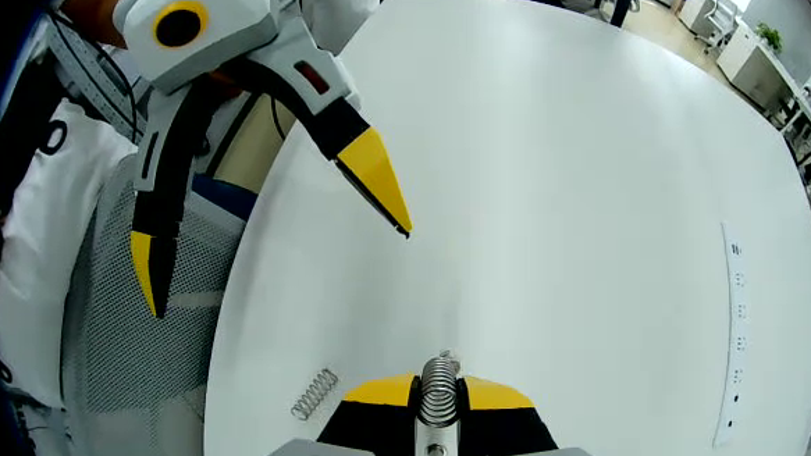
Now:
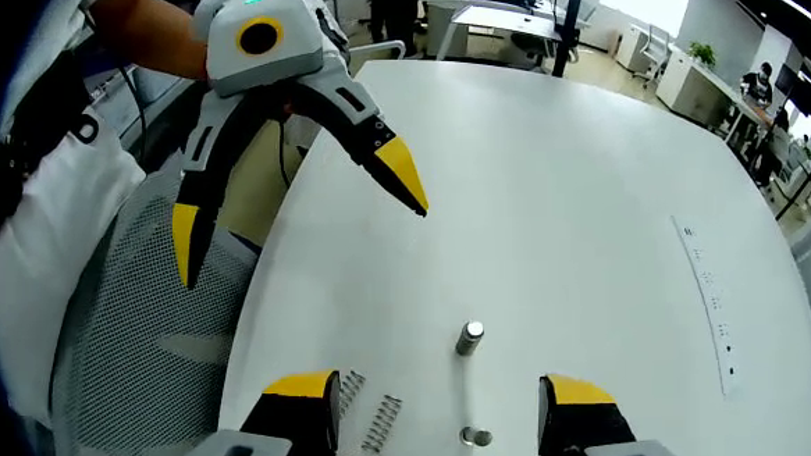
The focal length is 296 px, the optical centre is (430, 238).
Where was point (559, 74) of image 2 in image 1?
[618, 23]
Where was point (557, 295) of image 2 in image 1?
[568, 311]
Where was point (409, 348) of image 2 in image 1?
[389, 351]
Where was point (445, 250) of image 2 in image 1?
[447, 239]
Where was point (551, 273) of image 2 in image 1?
[568, 282]
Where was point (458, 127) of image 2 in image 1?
[489, 76]
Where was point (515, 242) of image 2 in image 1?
[533, 237]
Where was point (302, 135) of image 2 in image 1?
hidden
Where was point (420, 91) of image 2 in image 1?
[451, 27]
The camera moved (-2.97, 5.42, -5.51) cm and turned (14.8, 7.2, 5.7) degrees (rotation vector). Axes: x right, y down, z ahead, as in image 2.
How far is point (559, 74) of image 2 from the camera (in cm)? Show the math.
In image 1: (618, 23)
Lens distortion: too large to triangulate
Estimated depth ≈ 76.0 cm
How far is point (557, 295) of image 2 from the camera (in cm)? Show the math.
In image 1: (568, 311)
Lens distortion: too large to triangulate
Estimated depth ≈ 28.0 cm
